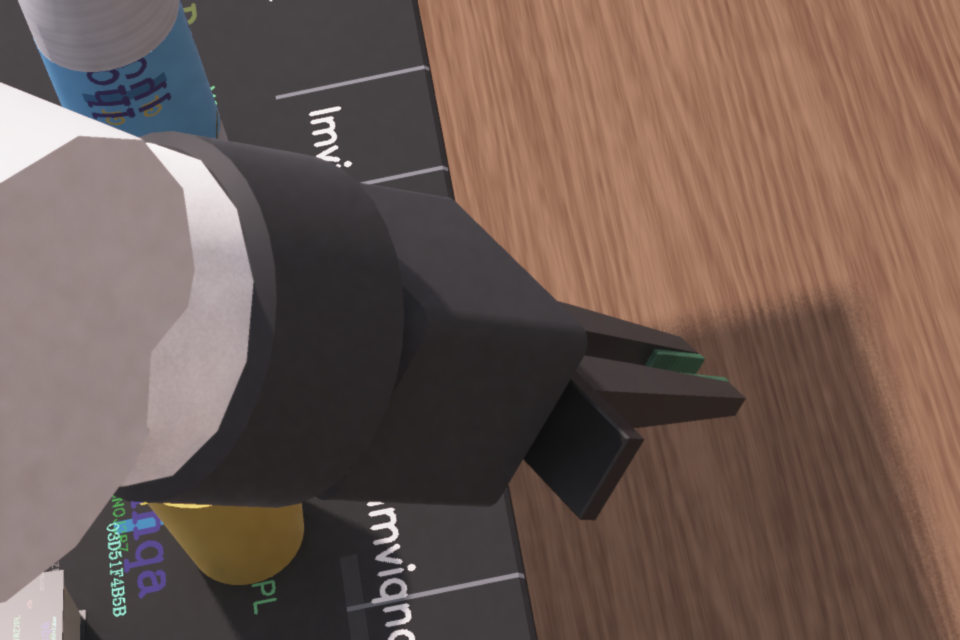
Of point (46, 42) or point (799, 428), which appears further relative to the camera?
point (799, 428)

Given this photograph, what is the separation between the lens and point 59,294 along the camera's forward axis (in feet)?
1.408

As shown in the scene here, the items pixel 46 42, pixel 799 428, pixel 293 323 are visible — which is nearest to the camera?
pixel 293 323

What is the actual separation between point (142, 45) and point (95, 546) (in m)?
0.199

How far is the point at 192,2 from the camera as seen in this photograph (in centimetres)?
117.7

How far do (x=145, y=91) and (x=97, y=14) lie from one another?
0.048 m

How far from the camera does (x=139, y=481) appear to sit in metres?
0.496

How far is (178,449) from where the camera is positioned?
483 millimetres

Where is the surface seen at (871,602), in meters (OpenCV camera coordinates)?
(0.256, 0.185, 1.672)

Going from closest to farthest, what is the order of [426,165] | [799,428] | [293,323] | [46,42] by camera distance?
[293,323] < [46,42] < [426,165] < [799,428]

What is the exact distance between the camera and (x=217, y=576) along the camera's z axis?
0.992m

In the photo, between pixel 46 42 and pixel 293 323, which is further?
pixel 46 42

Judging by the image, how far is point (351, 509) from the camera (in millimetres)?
1008

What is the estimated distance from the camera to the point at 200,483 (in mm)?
491

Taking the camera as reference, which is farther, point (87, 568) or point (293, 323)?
point (87, 568)

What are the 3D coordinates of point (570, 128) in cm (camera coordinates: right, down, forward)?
(6.9, -14.5, 193.5)

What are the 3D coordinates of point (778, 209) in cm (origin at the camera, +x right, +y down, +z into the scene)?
(21.8, -8.1, 186.5)

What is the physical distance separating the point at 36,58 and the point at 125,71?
177 mm

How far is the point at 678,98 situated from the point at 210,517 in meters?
1.059

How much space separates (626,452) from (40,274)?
165 mm

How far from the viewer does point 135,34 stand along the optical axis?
3.263 feet

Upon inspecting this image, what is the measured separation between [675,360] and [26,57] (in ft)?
2.014

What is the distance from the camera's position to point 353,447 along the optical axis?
506 millimetres
